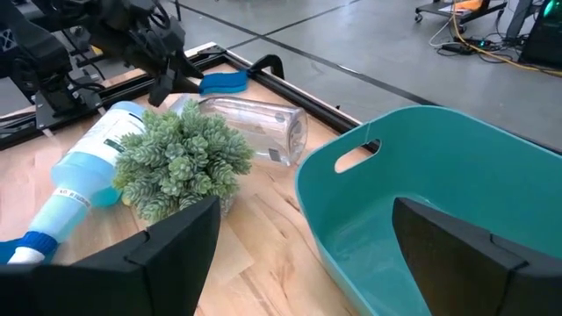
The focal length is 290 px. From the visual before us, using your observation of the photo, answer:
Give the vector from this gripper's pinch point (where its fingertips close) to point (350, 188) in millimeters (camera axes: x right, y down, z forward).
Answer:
(65, 13, 203)

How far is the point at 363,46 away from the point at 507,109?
141.8 cm

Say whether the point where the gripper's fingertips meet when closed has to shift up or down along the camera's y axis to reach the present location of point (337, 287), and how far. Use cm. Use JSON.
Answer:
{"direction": "down", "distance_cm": 11.2}

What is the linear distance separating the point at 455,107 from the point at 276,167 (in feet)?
6.34

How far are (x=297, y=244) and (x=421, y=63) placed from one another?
2563mm

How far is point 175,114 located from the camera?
0.32 meters

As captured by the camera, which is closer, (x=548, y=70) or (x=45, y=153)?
(x=45, y=153)

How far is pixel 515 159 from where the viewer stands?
0.827 feet

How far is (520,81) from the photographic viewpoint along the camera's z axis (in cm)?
205.2

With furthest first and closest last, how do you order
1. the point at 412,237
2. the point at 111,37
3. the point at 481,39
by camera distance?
1. the point at 481,39
2. the point at 111,37
3. the point at 412,237

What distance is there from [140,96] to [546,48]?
2.72 meters

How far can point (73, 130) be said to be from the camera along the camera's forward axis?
587 mm

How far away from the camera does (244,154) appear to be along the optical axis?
0.32 meters

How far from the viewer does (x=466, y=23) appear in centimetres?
278.7

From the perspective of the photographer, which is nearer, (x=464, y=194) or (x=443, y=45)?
(x=464, y=194)

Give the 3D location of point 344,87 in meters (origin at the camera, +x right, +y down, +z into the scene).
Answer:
(0.507, -0.575, 2.283)

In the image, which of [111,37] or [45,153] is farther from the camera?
[45,153]

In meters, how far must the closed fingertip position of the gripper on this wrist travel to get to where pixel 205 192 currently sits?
0.19

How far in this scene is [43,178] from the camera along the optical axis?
48.0 cm

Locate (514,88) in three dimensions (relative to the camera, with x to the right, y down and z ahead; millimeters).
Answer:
(1641, -501, 1997)

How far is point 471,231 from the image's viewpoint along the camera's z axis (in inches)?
2.93

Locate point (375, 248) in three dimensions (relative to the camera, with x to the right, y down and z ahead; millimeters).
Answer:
(103, 98, 313)

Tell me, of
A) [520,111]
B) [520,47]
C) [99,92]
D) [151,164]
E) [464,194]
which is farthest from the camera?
[520,47]

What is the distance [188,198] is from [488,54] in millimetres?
2927

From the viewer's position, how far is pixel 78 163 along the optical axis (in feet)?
1.20

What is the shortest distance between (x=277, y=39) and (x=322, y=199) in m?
3.27

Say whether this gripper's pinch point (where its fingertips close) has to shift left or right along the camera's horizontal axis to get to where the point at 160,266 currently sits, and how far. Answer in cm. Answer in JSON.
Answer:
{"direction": "left", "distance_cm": 3.8}
